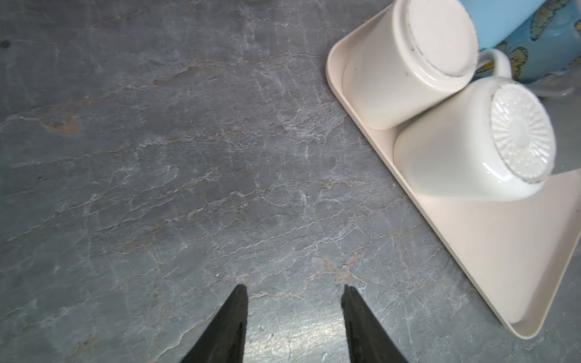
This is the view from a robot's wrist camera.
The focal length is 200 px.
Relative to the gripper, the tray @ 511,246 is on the right.
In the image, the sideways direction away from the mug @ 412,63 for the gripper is left.
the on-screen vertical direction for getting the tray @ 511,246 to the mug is up
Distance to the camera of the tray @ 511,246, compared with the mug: farther.
